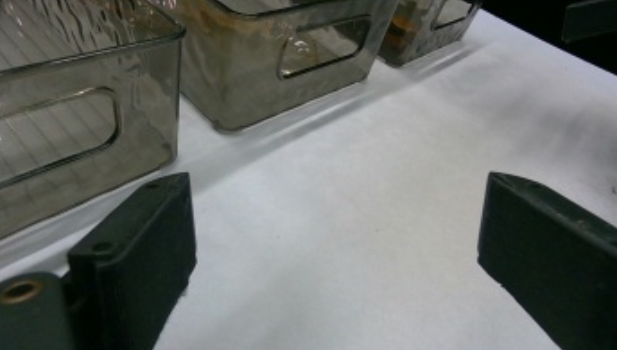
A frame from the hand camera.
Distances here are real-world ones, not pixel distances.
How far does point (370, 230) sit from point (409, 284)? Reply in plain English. ~3.4 cm
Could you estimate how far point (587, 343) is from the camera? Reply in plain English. Point (587, 343) sits about 7.2 cm away.
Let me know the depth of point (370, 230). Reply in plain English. Roughly 21.1 cm.
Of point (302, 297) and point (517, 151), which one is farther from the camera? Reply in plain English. That's point (517, 151).
